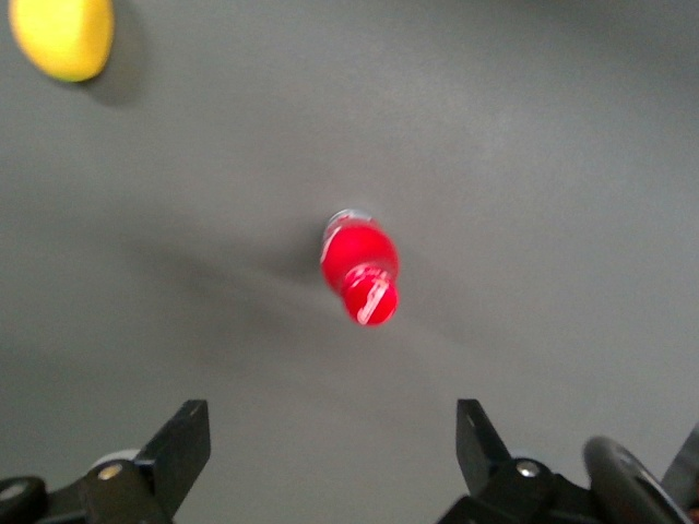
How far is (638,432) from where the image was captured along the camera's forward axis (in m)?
0.45

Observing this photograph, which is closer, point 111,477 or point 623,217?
point 111,477

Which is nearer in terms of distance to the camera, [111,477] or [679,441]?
[111,477]

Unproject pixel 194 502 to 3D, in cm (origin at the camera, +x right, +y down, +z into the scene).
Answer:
(-15.9, 24.0, 41.6)

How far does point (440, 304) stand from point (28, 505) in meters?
0.34

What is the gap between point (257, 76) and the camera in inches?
13.16

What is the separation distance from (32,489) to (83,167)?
0.32 metres

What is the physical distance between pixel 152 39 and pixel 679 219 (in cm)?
48.6

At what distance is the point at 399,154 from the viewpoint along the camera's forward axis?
356 millimetres

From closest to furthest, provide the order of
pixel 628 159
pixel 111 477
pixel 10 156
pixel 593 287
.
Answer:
pixel 111 477
pixel 10 156
pixel 628 159
pixel 593 287

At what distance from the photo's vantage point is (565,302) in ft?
1.32

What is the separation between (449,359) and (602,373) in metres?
0.16

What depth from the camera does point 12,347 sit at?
0.37 metres

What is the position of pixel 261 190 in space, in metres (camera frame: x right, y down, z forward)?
(-0.078, -0.061, 0.354)

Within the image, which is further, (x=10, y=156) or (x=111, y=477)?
(x=10, y=156)

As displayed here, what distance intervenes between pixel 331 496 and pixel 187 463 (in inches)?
13.94

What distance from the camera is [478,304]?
0.40m

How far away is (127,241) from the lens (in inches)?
13.99

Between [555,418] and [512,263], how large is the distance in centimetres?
17.8

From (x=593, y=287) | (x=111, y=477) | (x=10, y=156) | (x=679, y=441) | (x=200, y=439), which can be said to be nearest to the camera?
(x=111, y=477)

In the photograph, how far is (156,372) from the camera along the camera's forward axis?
0.38m

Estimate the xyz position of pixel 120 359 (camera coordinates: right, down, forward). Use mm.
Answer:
(-212, 88, 378)

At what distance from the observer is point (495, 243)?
38.2 cm
